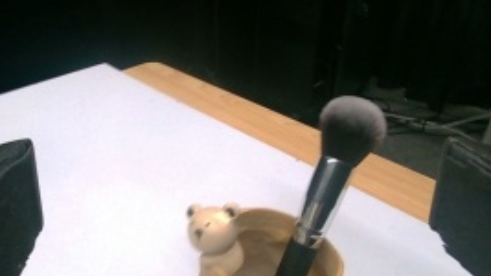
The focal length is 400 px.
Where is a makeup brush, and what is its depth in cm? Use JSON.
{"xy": [352, 116], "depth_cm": 21.5}
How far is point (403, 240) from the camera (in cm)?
33.6
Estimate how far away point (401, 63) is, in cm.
196.3
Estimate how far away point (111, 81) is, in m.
0.62
